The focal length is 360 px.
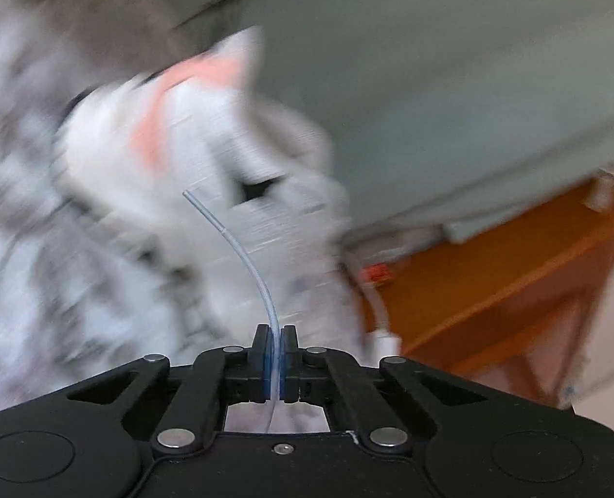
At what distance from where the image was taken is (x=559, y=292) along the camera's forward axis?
1.714 ft

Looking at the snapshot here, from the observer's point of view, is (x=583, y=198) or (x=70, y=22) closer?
(x=70, y=22)

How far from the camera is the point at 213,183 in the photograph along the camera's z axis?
0.541ft

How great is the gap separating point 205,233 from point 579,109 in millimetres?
529

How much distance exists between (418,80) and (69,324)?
435 millimetres

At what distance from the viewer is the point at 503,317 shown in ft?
1.757

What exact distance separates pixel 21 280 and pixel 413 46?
0.424m

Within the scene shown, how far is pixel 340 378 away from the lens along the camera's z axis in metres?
0.087

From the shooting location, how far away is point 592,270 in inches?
19.96

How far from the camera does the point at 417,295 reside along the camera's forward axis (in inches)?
22.56

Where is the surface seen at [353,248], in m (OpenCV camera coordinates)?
(0.078, -0.001, 0.599)

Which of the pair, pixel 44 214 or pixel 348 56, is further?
pixel 348 56

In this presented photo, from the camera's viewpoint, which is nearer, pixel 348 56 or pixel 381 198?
pixel 348 56

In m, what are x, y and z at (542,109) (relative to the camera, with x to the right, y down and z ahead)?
(0.332, -0.191, 0.400)

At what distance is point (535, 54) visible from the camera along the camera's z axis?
356mm

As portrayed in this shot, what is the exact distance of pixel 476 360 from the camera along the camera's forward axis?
0.581m

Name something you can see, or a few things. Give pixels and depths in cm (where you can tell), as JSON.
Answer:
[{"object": "wooden nightstand", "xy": [498, 289], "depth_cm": 50.4}, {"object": "thin white lace", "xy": [250, 269]}, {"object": "sneaker", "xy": [192, 148], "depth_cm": 15.6}]

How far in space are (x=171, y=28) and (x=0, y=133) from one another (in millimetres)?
284
